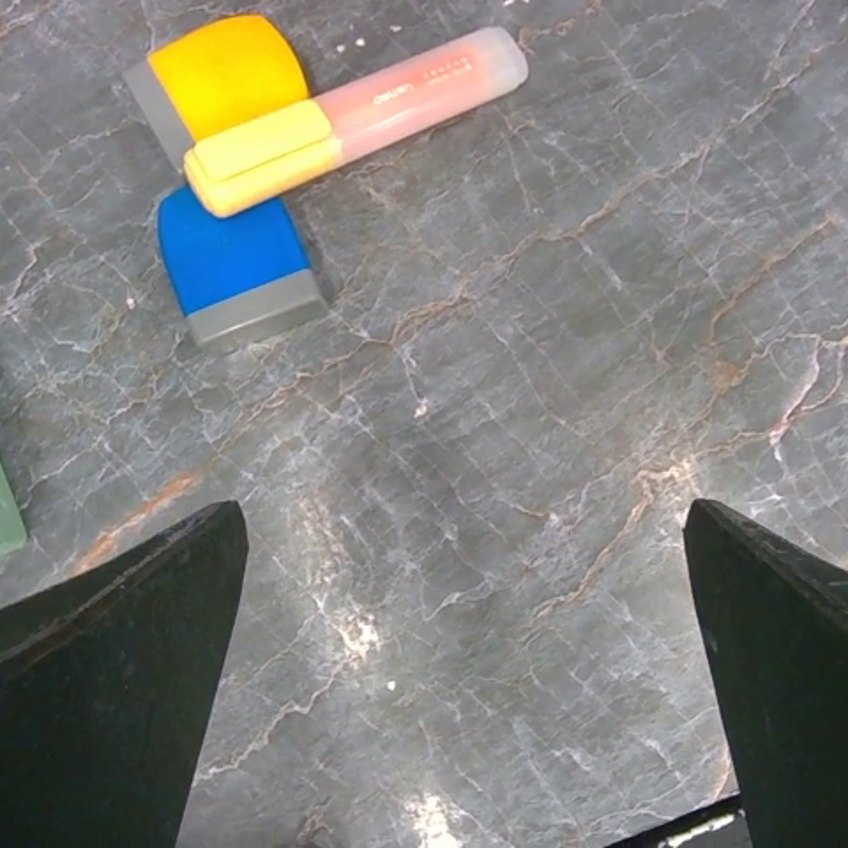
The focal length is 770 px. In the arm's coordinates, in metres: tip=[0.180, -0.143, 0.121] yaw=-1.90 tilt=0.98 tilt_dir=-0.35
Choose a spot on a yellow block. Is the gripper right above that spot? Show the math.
Yellow block: pixel (230, 68)
Going straight down, the gripper lands at: (459, 513)
Error right in the image ≈ -0.073 m
Error up in the image ≈ 0.144 m
Image right, in the arm's axes = (cos(yaw), sin(yaw)) = (cos(-1.90), sin(-1.90)) = (-0.323, -0.946)
Image up, in the arm's axes = (-sin(yaw), cos(yaw)) = (0.946, -0.323)
Move = error right × image right + error up × image up = -0.073 × (-0.323, -0.946) + 0.144 × (0.946, -0.323) = (0.160, 0.023) m
New position = tip + move = (0.180, -0.143) + (0.160, 0.023) = (0.340, -0.120) m
Distance to move = √(0.160² + 0.023²) = 0.162 m
Lined up (within 0.02 m)? 0.162 ≥ 0.02, so no
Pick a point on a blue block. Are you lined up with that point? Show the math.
Blue block: pixel (234, 257)
Going straight down, the gripper lands at: (459, 513)
Error right in the image ≈ -0.071 m
Error up in the image ≈ 0.081 m
Image right, in the arm's axes = (cos(yaw), sin(yaw)) = (cos(-1.90), sin(-1.90)) = (-0.323, -0.946)
Image up, in the arm's axes = (-sin(yaw), cos(yaw)) = (0.946, -0.323)
Move = error right × image right + error up × image up = -0.071 × (-0.323, -0.946) + 0.081 × (0.946, -0.323) = (0.100, 0.041) m
New position = tip + move = (0.180, -0.143) + (0.100, 0.041) = (0.280, -0.102) m
Distance to move = √(0.100² + 0.041²) = 0.108 m
Lined up (within 0.02 m)? 0.108 ≥ 0.02, so no
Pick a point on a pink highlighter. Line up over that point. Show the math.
Pink highlighter: pixel (386, 98)
Going straight down, the gripper lands at: (459, 513)
Error right in the image ≈ -0.023 m
Error up in the image ≈ 0.133 m
Image right, in the arm's axes = (cos(yaw), sin(yaw)) = (cos(-1.90), sin(-1.90)) = (-0.323, -0.946)
Image up, in the arm's axes = (-sin(yaw), cos(yaw)) = (0.946, -0.323)
Move = error right × image right + error up × image up = -0.023 × (-0.323, -0.946) + 0.133 × (0.946, -0.323) = (0.133, -0.021) m
New position = tip + move = (0.180, -0.143) + (0.133, -0.021) = (0.313, -0.164) m
Distance to move = √(0.133² + (-0.021)²) = 0.135 m
Lined up already (within 0.02 m)? 0.135 ≥ 0.02, so no
